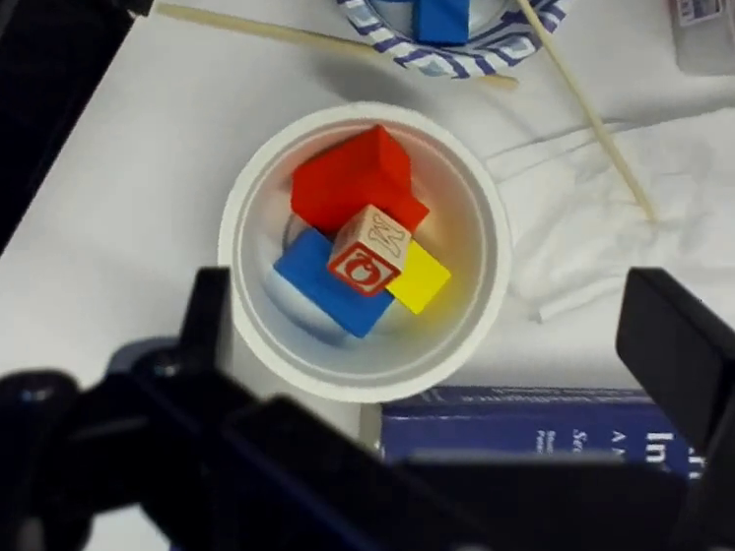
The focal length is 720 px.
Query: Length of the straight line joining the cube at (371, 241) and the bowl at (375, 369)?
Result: 3 in.
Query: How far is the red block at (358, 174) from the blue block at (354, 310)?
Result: 3 in.
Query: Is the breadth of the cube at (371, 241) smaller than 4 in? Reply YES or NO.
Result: YES.
